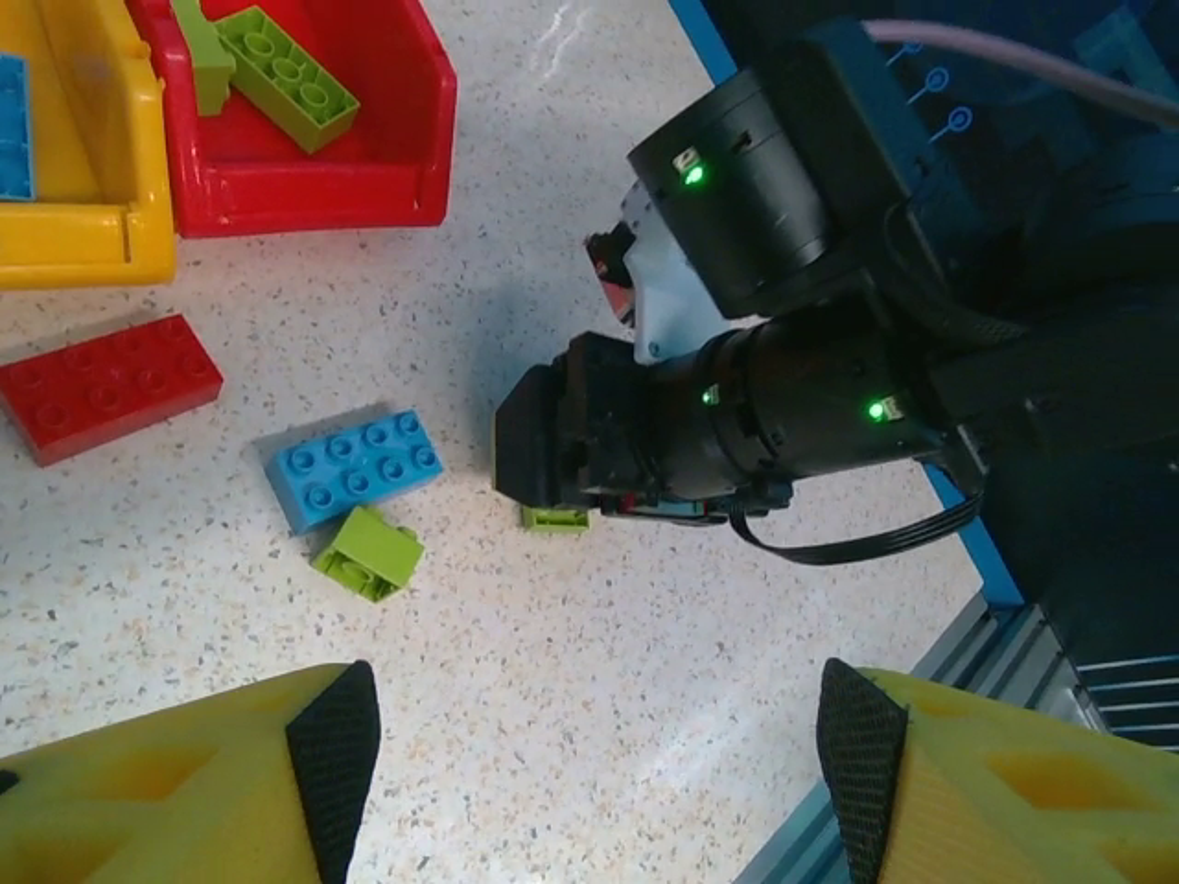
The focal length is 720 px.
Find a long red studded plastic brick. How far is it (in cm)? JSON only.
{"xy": [87, 395], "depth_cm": 24.5}
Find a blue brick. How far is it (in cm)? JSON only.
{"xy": [374, 461], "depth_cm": 29.6}
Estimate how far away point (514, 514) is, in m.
0.348
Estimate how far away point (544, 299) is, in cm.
41.1
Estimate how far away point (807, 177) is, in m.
0.188
